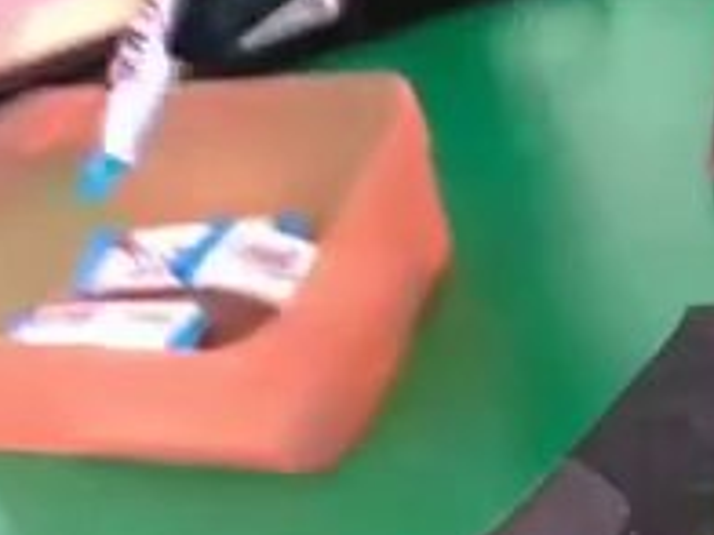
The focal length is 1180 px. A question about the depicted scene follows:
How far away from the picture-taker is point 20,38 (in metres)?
0.69

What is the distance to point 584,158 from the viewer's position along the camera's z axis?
0.44 m

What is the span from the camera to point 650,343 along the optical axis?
1.199ft

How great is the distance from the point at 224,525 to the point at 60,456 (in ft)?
0.26

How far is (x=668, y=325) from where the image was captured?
367 mm

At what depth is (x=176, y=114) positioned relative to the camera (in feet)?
1.53

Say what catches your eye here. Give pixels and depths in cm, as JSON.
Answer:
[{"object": "tray", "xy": [340, 303], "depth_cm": 36.6}]

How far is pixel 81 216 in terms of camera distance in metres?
0.51

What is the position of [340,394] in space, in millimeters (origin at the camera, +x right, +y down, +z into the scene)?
(-3, 38, 375)

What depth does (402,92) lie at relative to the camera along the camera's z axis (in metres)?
0.40

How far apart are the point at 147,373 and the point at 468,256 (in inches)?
4.75

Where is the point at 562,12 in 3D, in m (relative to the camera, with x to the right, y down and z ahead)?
(0.093, -0.115, 0.525)

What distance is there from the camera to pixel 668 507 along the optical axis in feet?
0.22

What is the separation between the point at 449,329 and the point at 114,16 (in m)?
0.34
